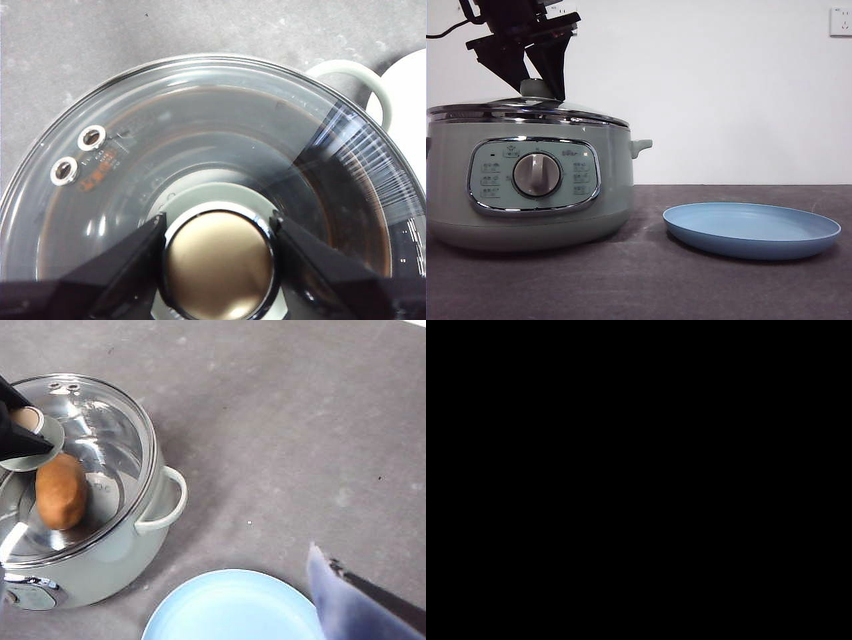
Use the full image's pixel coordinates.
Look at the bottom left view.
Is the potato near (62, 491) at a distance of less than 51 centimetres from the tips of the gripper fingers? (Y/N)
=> Y.
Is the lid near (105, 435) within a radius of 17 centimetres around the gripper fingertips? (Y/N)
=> N.
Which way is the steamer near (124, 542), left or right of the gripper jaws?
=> left
